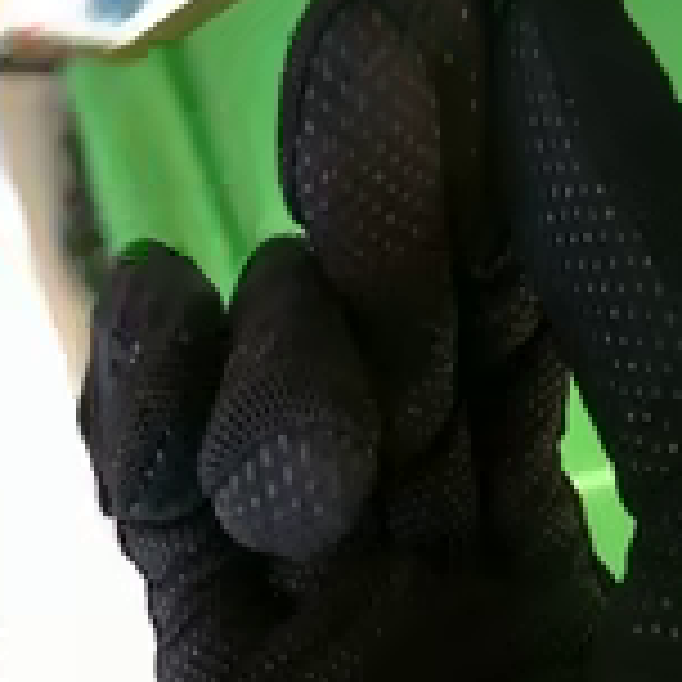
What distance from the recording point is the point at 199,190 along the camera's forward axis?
3.156 feet

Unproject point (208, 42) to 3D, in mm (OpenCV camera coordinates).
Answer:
(-234, -298, 934)

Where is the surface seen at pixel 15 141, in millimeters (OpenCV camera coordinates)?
(-1711, -588, 2790)

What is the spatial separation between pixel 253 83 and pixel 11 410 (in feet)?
8.937

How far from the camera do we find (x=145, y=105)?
943 mm

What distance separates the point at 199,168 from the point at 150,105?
0.338ft

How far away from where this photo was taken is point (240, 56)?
0.920m

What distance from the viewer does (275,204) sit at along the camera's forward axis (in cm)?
94.0

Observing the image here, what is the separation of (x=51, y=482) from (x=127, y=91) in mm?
2555

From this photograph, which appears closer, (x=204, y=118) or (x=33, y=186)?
(x=204, y=118)

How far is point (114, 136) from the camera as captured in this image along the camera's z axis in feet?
3.131

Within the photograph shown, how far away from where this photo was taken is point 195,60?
0.944 metres

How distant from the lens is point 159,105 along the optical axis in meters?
0.942

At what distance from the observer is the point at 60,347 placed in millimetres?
2897

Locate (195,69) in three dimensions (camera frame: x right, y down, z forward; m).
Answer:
(-0.262, -0.275, 0.947)

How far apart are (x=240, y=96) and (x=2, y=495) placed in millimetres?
2916

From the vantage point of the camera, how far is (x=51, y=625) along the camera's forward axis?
3.159m

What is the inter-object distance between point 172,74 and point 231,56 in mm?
109

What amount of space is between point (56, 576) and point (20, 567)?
0.228 m
